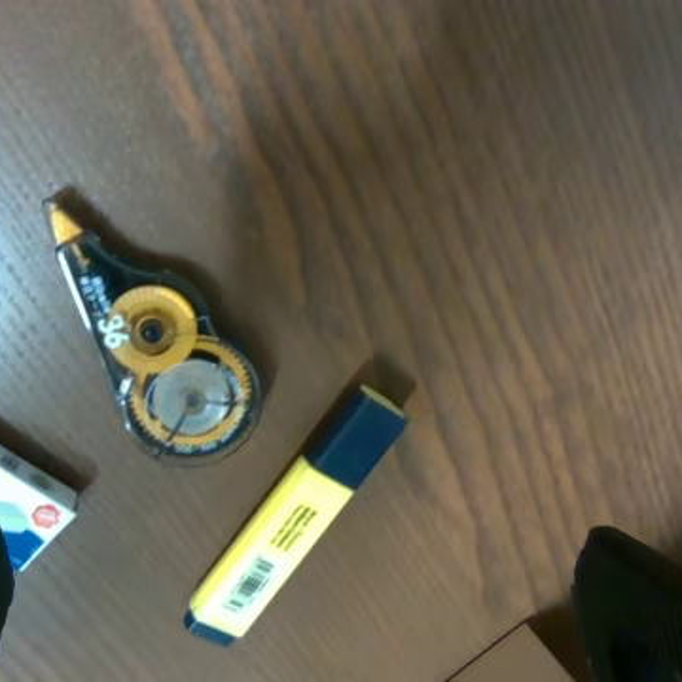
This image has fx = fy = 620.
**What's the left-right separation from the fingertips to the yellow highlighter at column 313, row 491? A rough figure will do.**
0.01 m to the right

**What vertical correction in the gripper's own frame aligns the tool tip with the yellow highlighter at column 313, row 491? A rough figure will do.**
0.07 m down

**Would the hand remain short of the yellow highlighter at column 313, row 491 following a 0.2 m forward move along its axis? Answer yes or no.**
No

